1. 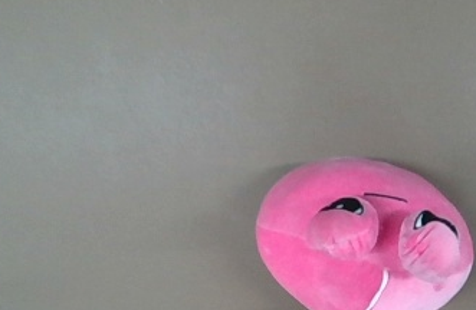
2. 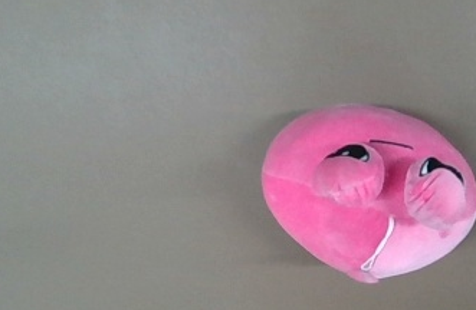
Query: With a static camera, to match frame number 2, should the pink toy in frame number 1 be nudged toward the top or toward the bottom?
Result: toward the top
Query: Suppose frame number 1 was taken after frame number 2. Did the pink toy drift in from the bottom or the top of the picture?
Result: the top
